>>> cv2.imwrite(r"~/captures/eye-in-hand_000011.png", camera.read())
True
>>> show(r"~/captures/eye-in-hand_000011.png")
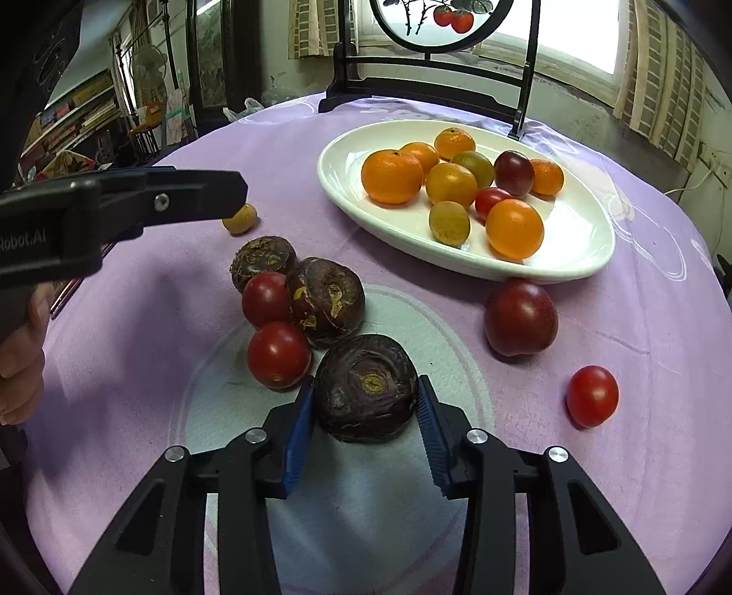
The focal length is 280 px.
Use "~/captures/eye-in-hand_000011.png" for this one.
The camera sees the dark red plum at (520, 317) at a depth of 11.4 centimetres.
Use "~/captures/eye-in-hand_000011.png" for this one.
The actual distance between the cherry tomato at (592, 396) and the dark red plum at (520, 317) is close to 5.5 centimetres.
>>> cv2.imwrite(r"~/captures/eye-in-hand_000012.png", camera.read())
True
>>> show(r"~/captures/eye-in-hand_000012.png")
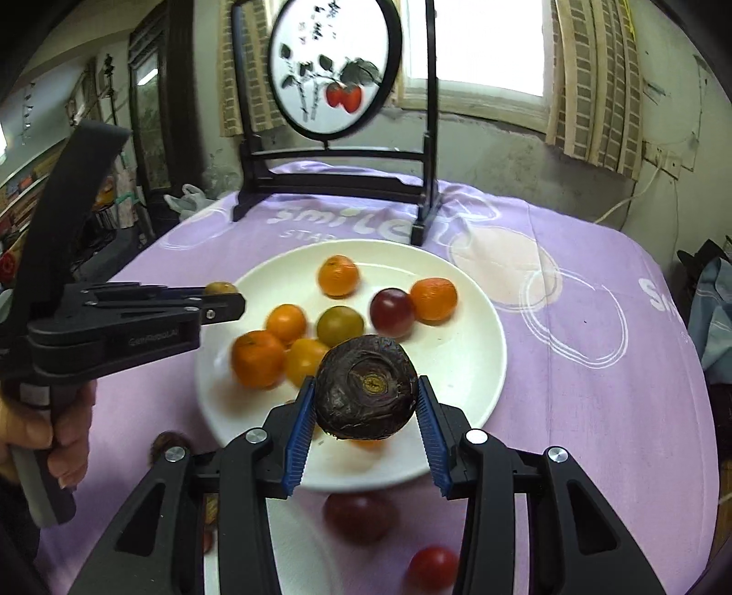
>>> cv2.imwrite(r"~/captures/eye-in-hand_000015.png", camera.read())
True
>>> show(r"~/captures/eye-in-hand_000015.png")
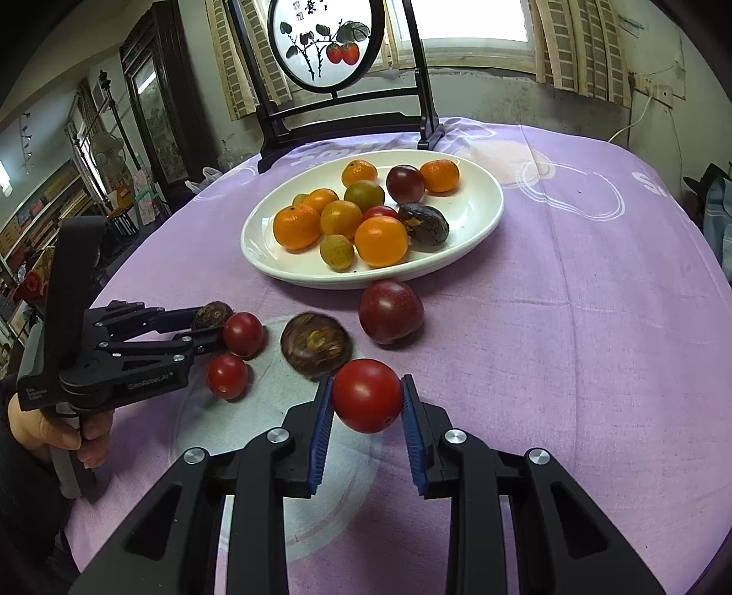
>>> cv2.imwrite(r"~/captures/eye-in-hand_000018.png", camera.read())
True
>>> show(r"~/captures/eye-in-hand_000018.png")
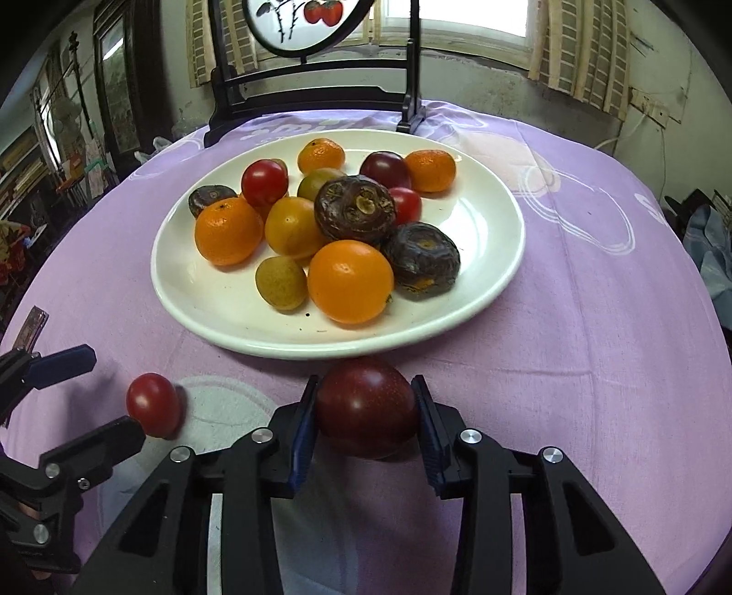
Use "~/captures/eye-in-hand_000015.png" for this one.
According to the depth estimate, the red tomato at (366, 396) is 10.2 centimetres from the camera.
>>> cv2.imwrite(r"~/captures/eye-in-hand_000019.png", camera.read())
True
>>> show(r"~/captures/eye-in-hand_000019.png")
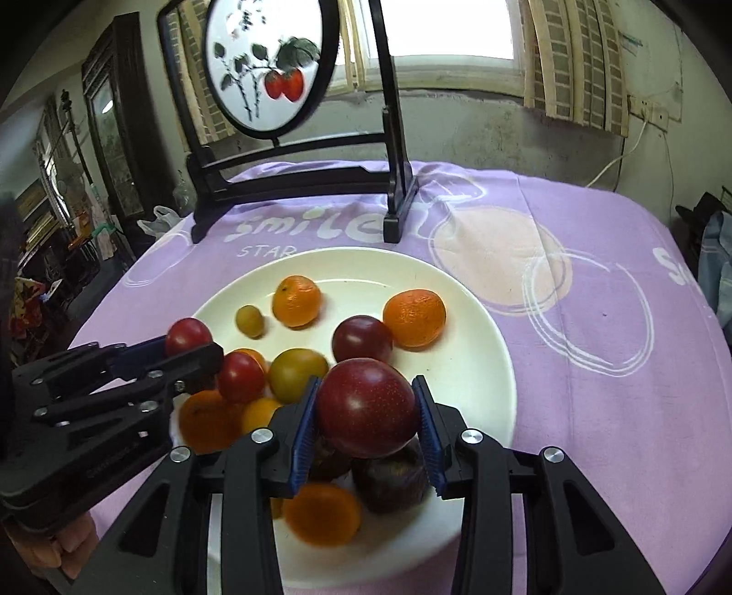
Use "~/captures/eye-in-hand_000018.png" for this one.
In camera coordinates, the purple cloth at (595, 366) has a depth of 12.4 centimetres.
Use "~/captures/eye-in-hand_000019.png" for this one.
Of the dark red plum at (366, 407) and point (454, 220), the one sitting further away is point (454, 220).
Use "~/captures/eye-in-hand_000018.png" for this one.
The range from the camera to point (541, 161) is 26.4 centimetres.
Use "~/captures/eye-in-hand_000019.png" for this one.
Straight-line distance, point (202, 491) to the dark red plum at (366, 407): 6.0 centimetres.
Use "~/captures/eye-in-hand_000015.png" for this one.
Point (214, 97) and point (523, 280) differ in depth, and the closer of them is point (523, 280).
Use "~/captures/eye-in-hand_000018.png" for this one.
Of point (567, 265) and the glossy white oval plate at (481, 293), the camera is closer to the glossy white oval plate at (481, 293).
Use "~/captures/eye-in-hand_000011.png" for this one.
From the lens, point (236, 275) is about 15.5 centimetres away.
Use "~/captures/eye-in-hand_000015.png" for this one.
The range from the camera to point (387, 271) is 16.9 centimetres.
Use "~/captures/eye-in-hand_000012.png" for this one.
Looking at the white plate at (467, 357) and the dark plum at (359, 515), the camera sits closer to the dark plum.
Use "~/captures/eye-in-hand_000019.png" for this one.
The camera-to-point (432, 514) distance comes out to 11.2 centimetres.
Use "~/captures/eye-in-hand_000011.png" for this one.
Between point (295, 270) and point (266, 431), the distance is 7.8 centimetres.
